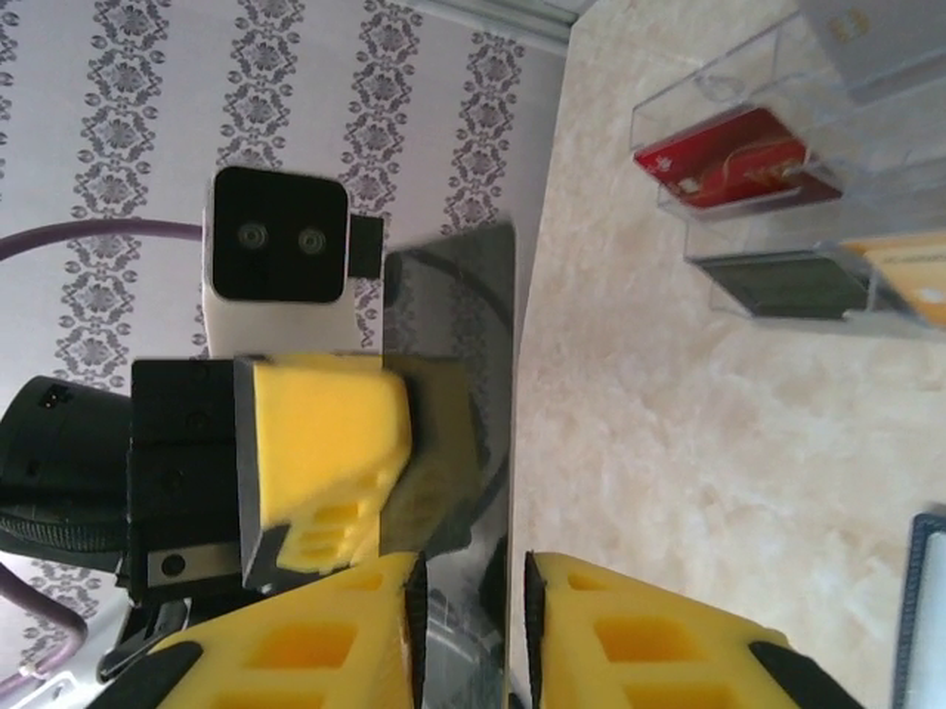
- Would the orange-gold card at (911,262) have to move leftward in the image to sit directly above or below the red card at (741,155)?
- Yes
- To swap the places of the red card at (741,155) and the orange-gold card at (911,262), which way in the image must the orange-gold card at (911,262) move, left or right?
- Left
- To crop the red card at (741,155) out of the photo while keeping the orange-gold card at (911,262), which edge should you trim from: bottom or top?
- Top
